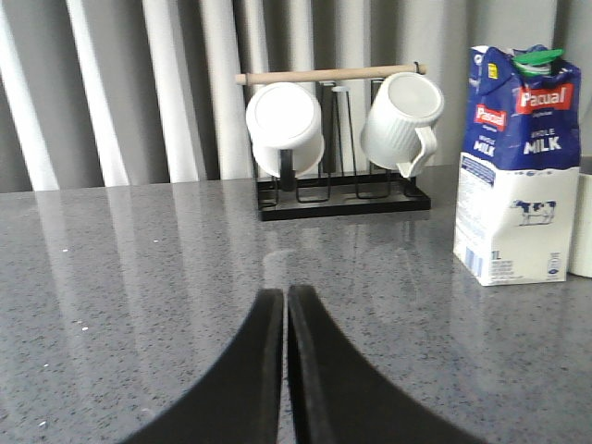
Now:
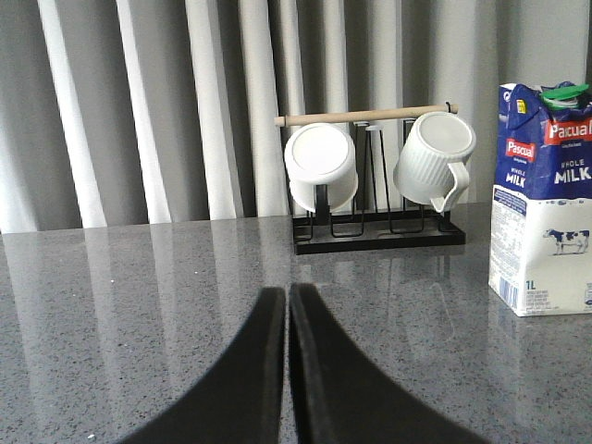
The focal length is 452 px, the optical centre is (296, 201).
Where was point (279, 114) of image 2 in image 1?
[241, 70]
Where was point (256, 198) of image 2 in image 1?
[219, 159]
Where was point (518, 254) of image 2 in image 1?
[484, 225]
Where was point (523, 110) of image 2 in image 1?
[494, 75]
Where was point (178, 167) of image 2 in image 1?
[134, 127]
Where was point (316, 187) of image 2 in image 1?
[281, 151]
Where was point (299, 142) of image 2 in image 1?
[262, 103]
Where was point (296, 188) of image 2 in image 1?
[260, 151]
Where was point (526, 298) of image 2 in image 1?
[491, 268]
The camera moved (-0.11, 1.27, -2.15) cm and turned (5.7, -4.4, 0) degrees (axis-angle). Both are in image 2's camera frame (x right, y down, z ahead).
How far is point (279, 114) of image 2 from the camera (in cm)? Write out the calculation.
In image 1: (241, 70)
Lens distortion: small
Without the rotation = (241, 70) rotated by (-5.7, 4.4, 0) degrees = (277, 118)
Disparity in y = 118 - 114 = 4 px, too small to triangulate
Estimated depth ~ 75.9 cm
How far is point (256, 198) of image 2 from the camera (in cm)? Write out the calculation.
In image 1: (219, 159)
Lens distortion: small
Without the rotation = (219, 159) rotated by (-5.7, 4.4, 0) degrees = (255, 204)
Disparity in y = 204 - 198 = 6 px, too small to triangulate
Estimated depth ~ 80.4 cm
